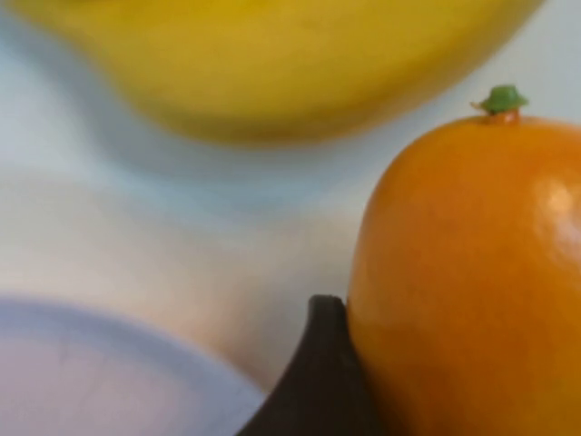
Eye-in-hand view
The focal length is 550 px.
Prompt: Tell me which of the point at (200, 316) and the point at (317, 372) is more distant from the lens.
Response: point at (200, 316)

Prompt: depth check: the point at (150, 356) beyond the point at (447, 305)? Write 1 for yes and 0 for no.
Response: 1

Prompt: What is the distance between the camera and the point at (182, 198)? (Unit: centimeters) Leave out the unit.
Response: 15

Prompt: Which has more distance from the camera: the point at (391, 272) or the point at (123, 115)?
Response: point at (123, 115)

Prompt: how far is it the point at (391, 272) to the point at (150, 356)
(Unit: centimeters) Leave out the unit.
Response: 10

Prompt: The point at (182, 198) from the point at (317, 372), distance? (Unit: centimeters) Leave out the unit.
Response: 8

